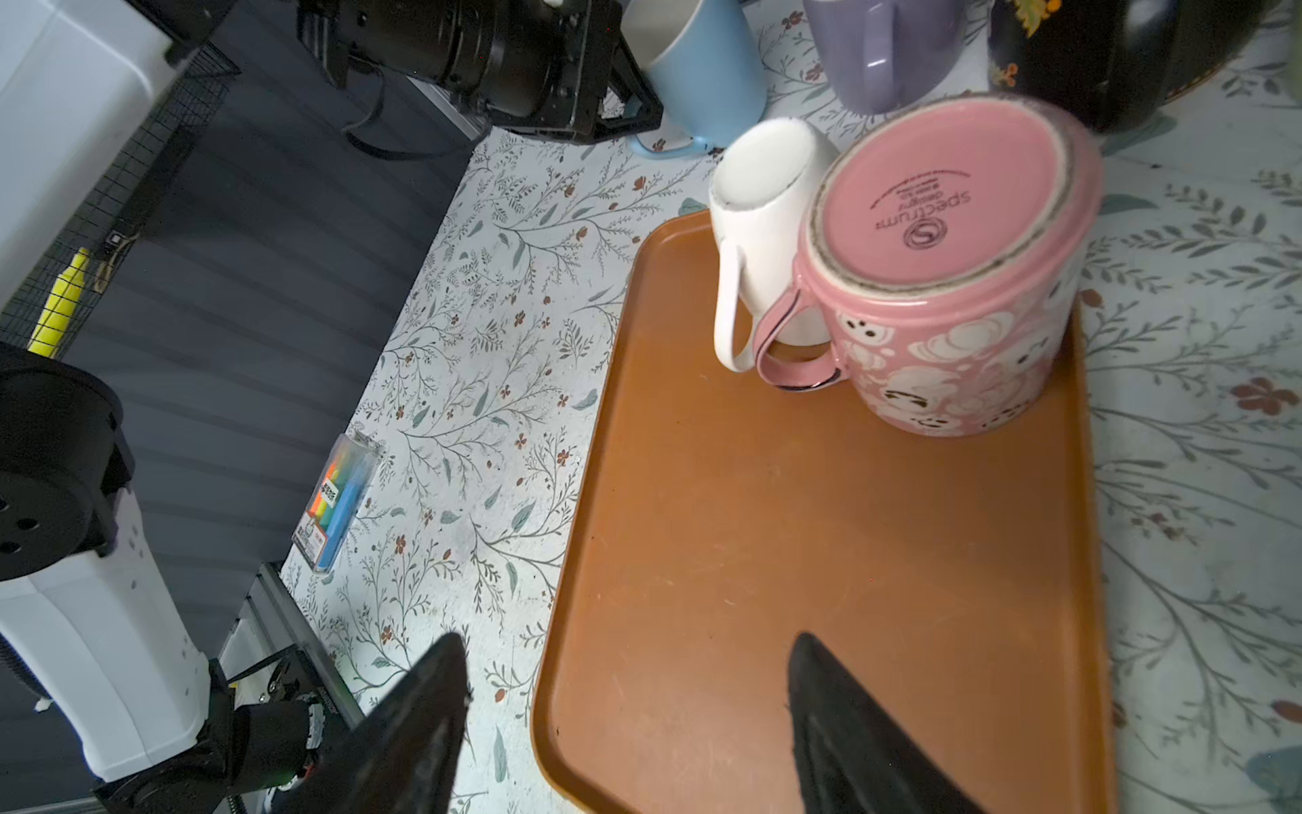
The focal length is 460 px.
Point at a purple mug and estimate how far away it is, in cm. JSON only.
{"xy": [888, 43], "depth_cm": 24.6}
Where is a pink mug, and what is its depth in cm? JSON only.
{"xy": [956, 207], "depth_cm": 14.8}
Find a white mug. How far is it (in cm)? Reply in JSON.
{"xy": [770, 171], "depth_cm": 21.6}
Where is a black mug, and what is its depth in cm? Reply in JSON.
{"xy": [1087, 46], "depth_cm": 20.8}
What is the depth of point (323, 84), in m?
0.63
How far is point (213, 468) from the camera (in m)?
0.60
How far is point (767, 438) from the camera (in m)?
0.28
